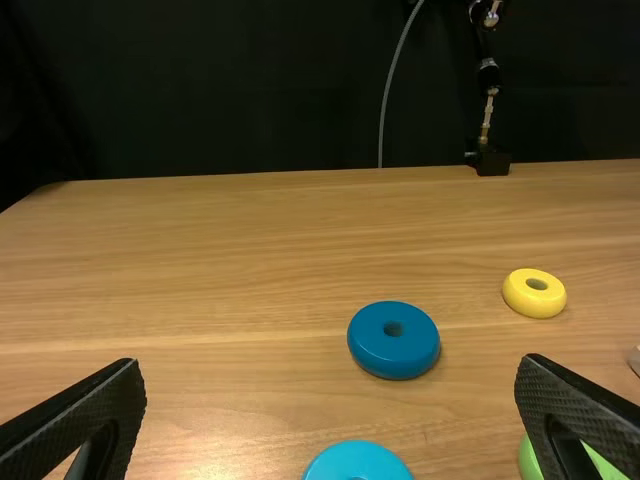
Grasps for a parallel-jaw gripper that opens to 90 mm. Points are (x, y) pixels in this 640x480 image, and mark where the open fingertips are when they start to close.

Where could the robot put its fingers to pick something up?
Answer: [[334, 337], [452, 353]]

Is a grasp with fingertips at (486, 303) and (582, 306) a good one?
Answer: Yes

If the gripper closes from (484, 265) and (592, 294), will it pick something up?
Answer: No

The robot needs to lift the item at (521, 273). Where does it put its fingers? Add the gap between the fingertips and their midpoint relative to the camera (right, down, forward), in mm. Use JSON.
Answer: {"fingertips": [[489, 285], [578, 314]], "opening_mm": 70, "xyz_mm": [177, 52, 329]}

